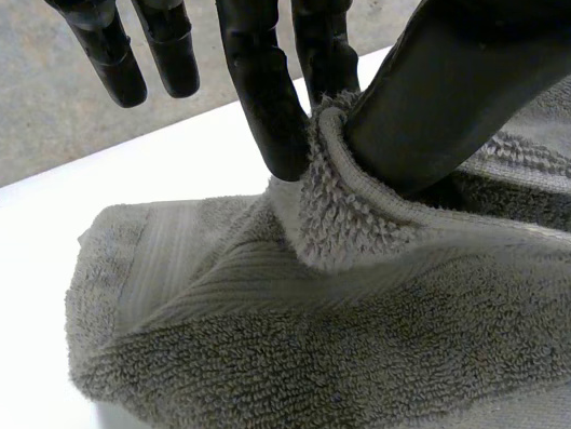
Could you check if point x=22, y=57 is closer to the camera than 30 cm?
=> No
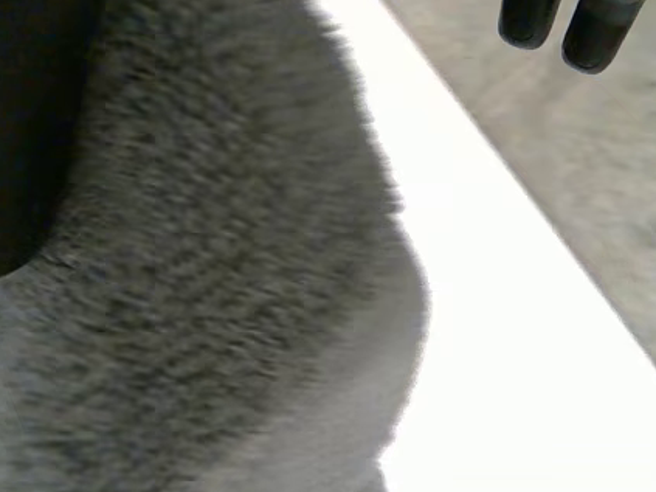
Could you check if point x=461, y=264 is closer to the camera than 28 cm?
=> No
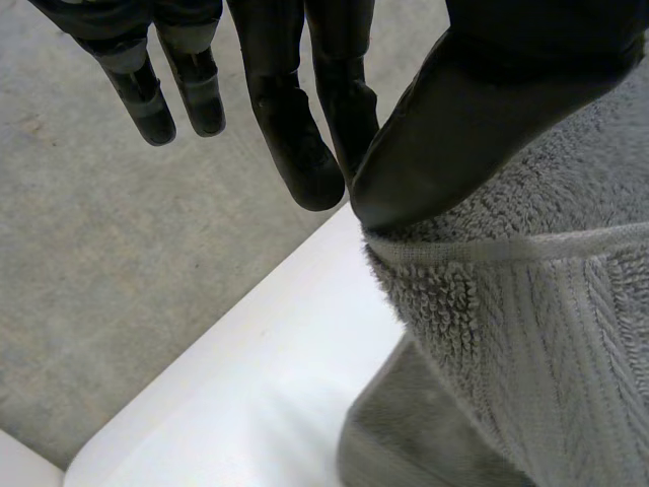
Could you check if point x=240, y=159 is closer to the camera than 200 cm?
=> Yes
